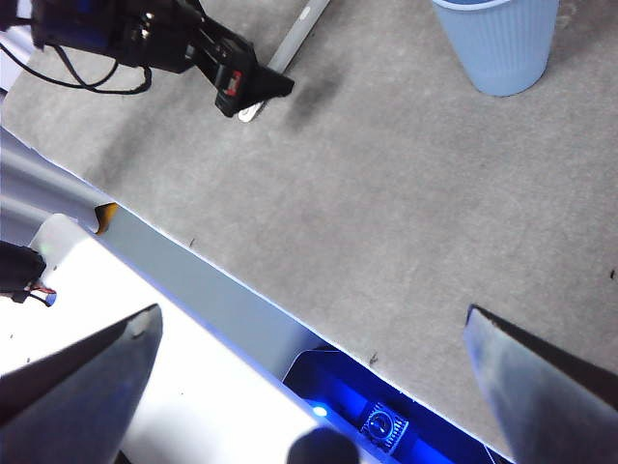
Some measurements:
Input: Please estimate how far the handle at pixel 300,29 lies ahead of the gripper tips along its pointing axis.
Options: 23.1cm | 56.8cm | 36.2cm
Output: 36.2cm
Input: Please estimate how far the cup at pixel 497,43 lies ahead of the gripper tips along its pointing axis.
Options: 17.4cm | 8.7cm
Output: 17.4cm
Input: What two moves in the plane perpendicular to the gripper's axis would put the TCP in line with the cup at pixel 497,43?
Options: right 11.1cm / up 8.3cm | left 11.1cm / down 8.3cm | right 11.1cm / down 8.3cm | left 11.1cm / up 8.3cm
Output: right 11.1cm / up 8.3cm
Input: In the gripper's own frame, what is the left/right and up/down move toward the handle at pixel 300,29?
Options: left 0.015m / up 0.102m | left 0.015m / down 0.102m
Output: left 0.015m / up 0.102m
